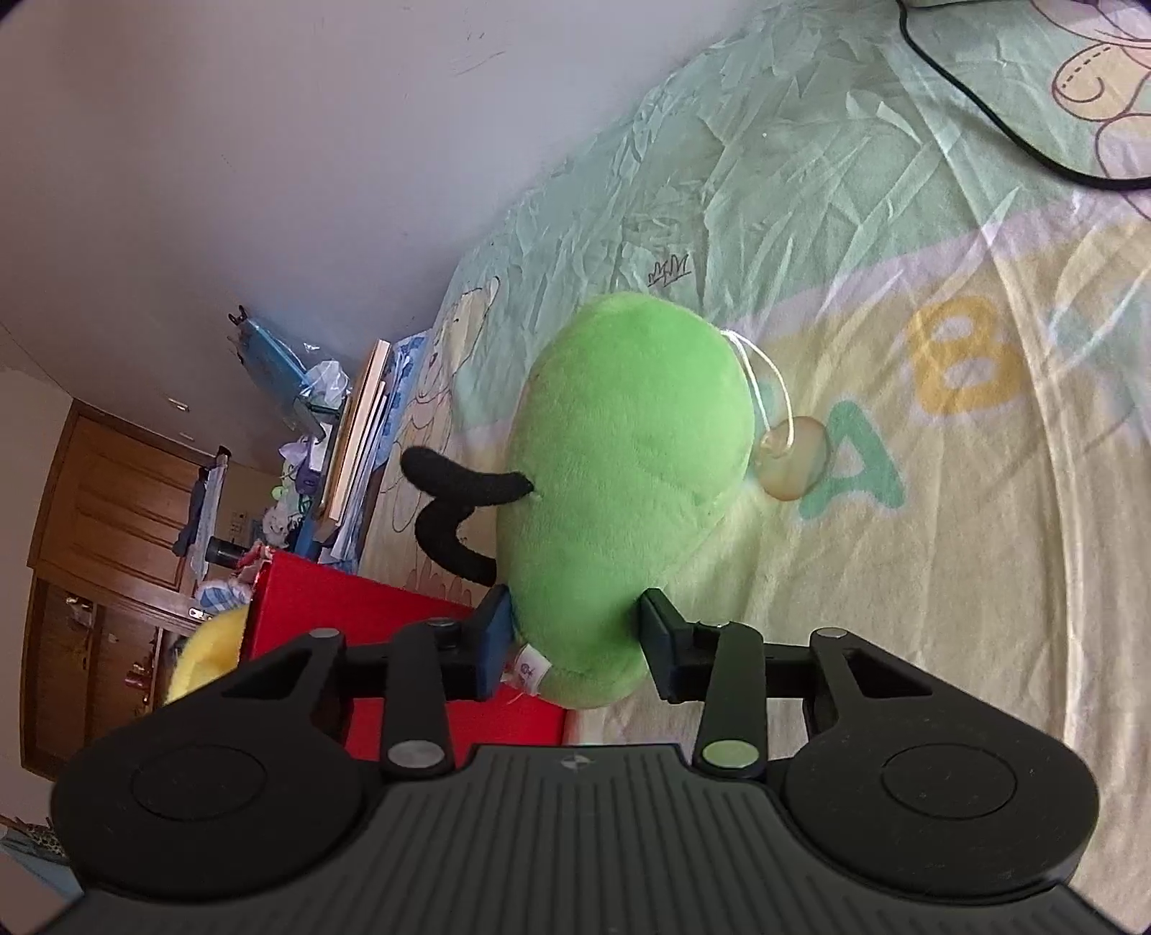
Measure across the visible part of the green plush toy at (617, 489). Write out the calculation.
Physical span ≈ 8.7 cm
Endpoints: (506, 581), (747, 384)
Span in pixels = √((747 − 506)² + (581 − 384)²) = 311 px
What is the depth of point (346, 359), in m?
0.945
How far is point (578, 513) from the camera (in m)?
0.131
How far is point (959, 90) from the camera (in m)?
0.134
